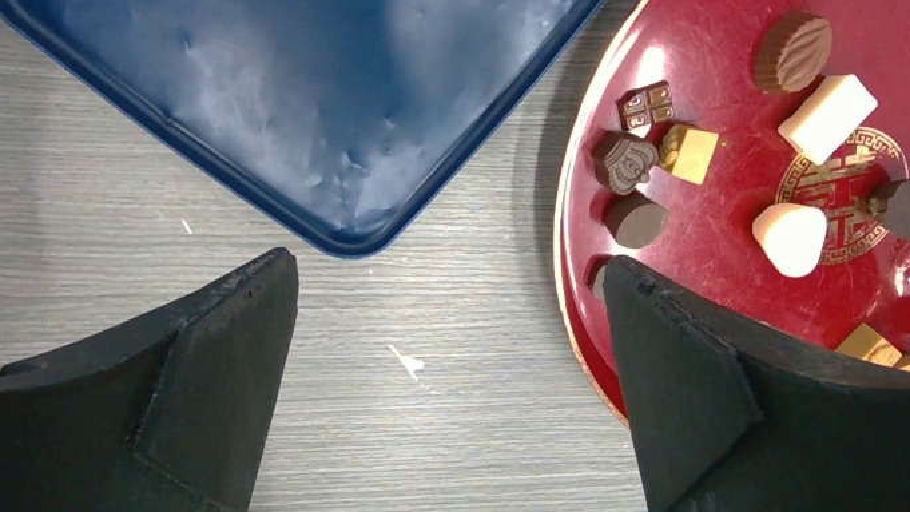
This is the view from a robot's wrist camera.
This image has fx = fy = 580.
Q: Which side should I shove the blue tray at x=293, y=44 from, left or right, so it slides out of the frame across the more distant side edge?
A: Left.
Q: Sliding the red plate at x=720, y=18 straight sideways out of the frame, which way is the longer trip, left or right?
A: Left.
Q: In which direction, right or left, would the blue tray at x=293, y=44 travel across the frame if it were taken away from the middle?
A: Left.
